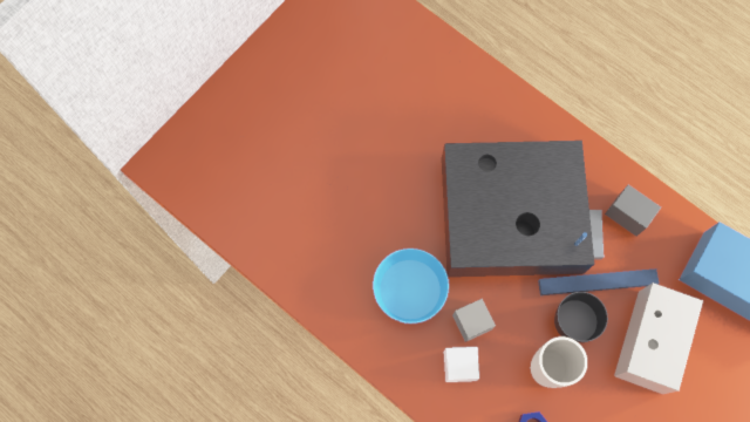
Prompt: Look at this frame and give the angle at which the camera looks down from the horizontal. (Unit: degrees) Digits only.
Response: 74

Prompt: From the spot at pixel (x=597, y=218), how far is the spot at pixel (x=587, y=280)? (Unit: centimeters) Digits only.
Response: 9.2

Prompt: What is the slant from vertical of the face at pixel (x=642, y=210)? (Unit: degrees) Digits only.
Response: 90

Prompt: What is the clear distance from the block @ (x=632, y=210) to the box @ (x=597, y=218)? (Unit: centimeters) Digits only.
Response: 0.8

